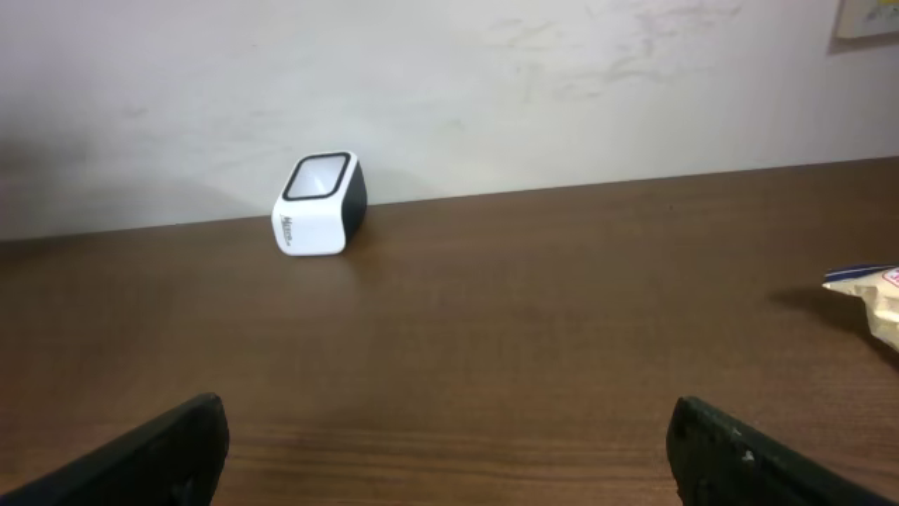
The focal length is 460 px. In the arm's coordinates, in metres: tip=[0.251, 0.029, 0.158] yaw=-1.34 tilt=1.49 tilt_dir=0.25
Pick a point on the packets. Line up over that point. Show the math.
Packets: pixel (871, 290)
Going straight down, the gripper lands: below the picture
Gap right in the picture ~ 0.264 m
Gap up in the picture ~ 0.188 m
Picture right, in the arm's axes = (cos(yaw), sin(yaw)) = (cos(-1.34), sin(-1.34)) = (0.229, -0.973)
Picture up, in the arm's axes = (-sin(yaw), cos(yaw)) = (0.973, 0.229)
Move = gap right * picture right + gap up * picture up = 0.264 * (0.229, -0.973) + 0.188 * (0.973, 0.229) = (0.243, -0.214) m
Goal = tip + move = (0.251, 0.029) + (0.243, -0.214) = (0.494, -0.185) m
Length of the move = sqrt(0.243**2 + (-0.214)**2) = 0.324 m
Lined up to begin with (within 0.02 m)? 0.324 >= 0.02, so no
